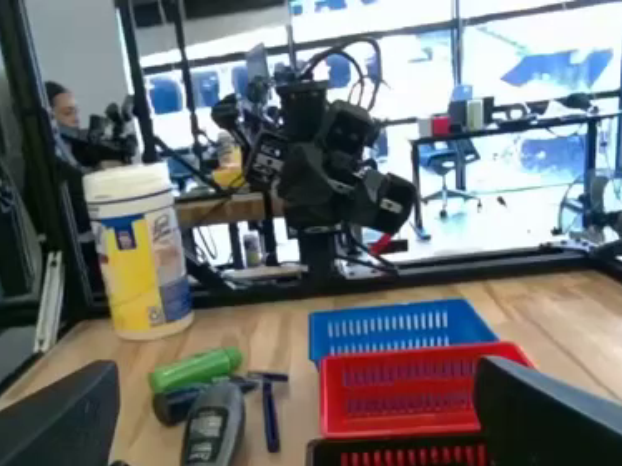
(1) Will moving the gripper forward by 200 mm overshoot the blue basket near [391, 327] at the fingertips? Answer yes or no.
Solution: No.
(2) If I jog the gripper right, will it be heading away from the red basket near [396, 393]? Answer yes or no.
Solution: No.
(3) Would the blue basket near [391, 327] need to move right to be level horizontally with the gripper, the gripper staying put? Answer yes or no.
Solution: No.
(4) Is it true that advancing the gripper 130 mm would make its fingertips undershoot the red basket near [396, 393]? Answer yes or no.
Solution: Yes.
